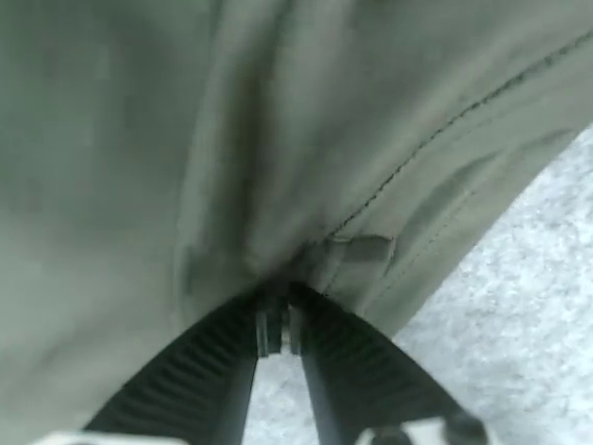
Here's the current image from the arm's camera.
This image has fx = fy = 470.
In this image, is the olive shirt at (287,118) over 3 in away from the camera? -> Yep.
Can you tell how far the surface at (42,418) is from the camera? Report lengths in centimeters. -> Along the camera's viewing axis, the surface at (42,418) is 16.1 cm out.
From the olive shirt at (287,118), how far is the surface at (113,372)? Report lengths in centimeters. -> distance from the olive shirt at (287,118) to the surface at (113,372) is roughly 10.2 cm
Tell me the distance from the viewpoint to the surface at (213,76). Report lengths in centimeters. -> Seen from the camera, the surface at (213,76) lies at a depth of 9.9 cm.
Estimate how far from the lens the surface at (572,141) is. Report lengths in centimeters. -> The estimated depth of the surface at (572,141) from the camera is 12.1 cm.
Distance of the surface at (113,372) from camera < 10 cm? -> Nope.
